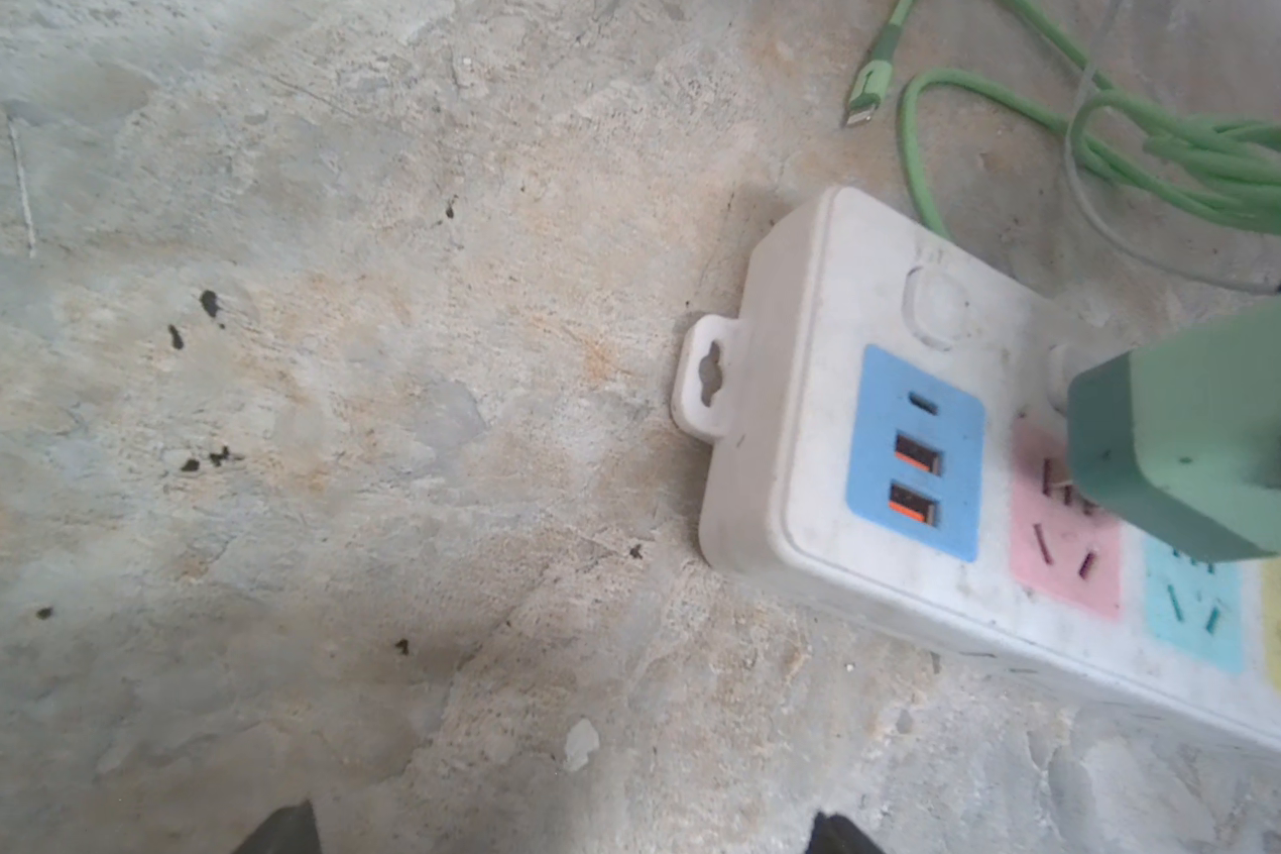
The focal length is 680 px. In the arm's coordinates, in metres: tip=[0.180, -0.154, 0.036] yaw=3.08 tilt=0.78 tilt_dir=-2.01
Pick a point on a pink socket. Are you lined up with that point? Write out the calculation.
Pink socket: pixel (1057, 541)
Spot straight below the gripper: (493, 789)
Error right in the picture ≈ 0.116 m
Error up in the picture ≈ 0.043 m
Picture right, in the arm's axes = (cos(yaw), sin(yaw)) = (cos(3.08), sin(3.08)) = (-0.998, 0.062)
Picture up, in the arm's axes = (-sin(yaw), cos(yaw)) = (-0.062, -0.998)
Move = error right × picture right + error up × picture up = 0.116 × (-0.998, 0.062) + 0.043 × (-0.062, -0.998) = (-0.118, -0.036) m
Target = tip + move = (0.180, -0.154) + (-0.118, -0.036) = (0.062, -0.190) m
Length of the move = √((-0.118)² + (-0.036)²) = 0.123 m
Lined up (within 0.02 m)? 0.123 ≥ 0.02, so no
